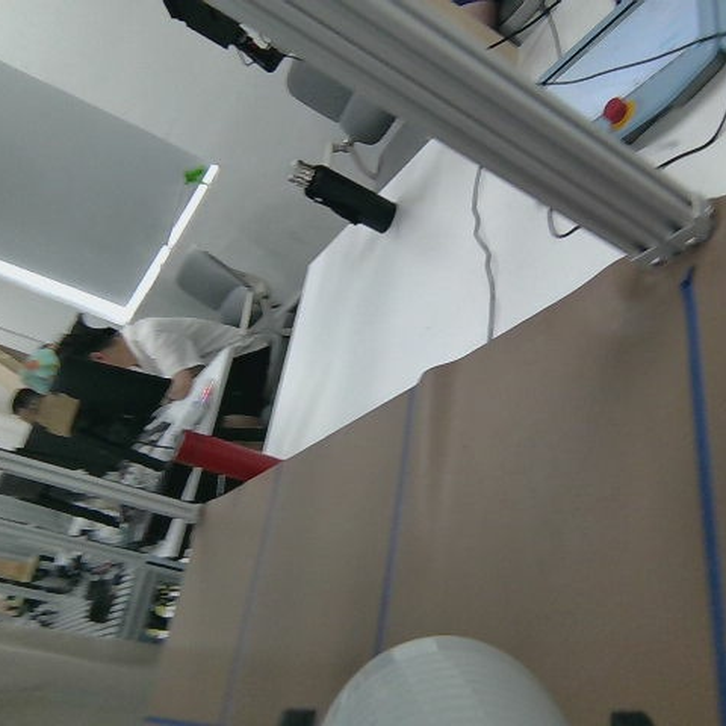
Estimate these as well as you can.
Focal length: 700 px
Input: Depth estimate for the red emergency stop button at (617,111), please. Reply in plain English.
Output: From the lens, the red emergency stop button at (617,111) is about 82.2cm away.
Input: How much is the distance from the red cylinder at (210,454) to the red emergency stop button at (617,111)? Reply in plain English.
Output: The red cylinder at (210,454) and the red emergency stop button at (617,111) are 94.8cm apart.
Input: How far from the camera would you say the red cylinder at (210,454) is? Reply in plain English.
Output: The red cylinder at (210,454) sits 135.3cm from the camera.
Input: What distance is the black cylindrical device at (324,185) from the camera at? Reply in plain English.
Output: The camera is separated from the black cylindrical device at (324,185) by 139.8cm.
